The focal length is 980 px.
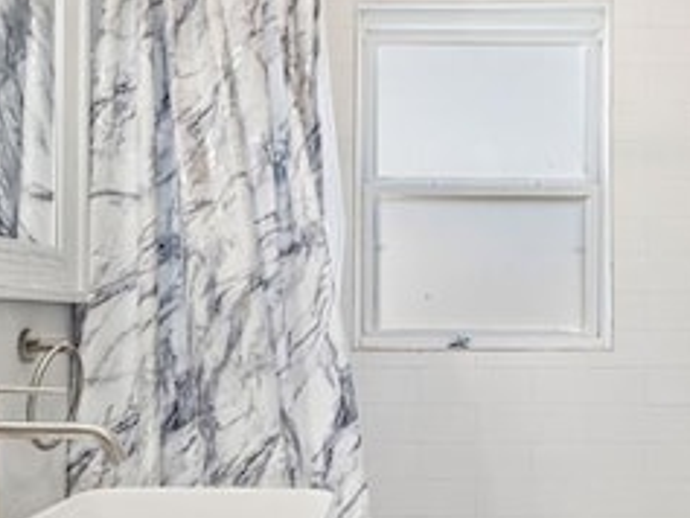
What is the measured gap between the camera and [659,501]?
2.50 m

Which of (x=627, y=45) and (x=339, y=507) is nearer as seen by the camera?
(x=339, y=507)

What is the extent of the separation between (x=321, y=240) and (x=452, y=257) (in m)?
0.97

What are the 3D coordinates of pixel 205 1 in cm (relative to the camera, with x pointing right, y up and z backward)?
(-25, 47, -185)

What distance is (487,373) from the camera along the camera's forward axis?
2560mm

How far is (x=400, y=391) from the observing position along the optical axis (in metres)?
2.58

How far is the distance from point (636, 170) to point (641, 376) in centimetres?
55

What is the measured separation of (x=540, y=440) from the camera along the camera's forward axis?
253cm

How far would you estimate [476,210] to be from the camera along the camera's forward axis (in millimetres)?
2706

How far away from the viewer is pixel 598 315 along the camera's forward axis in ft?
8.46

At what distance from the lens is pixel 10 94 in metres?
1.52

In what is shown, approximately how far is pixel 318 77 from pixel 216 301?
18.4 inches

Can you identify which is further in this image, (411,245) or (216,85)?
(411,245)

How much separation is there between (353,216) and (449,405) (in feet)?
1.88

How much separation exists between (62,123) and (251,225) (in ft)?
1.17

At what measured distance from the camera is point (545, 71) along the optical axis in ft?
8.90

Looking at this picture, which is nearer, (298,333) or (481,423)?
(298,333)

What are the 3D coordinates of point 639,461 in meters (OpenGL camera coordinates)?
(0.78, -0.53, -2.51)

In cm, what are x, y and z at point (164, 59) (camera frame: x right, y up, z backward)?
(-32, 36, -185)

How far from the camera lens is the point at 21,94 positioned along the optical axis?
1.56 metres

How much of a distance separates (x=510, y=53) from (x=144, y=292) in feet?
4.61
